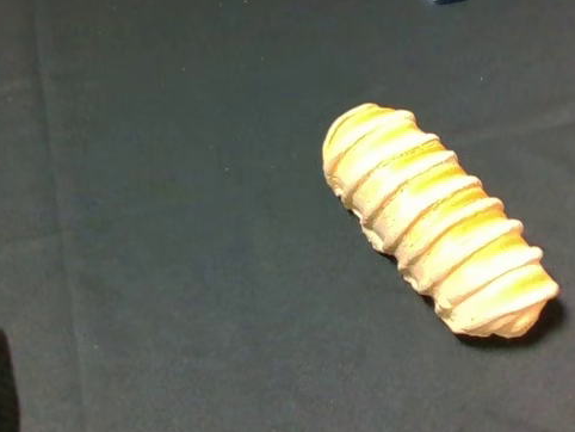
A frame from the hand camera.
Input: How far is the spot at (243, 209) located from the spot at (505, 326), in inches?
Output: 5.9
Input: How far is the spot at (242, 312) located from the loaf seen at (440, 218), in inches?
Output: 4.4
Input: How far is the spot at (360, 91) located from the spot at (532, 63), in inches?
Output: 4.4
